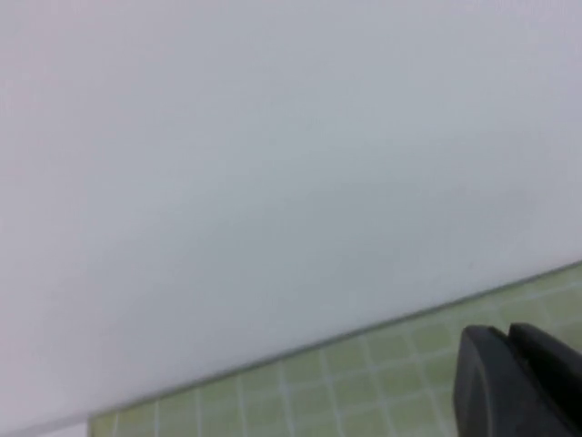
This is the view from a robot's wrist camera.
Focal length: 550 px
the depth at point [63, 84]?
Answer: 36.1 centimetres
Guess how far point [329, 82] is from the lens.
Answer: 40.0 centimetres
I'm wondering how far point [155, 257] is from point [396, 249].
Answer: 23.5 centimetres
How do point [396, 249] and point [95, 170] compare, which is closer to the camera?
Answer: point [95, 170]
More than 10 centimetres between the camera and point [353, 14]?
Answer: yes
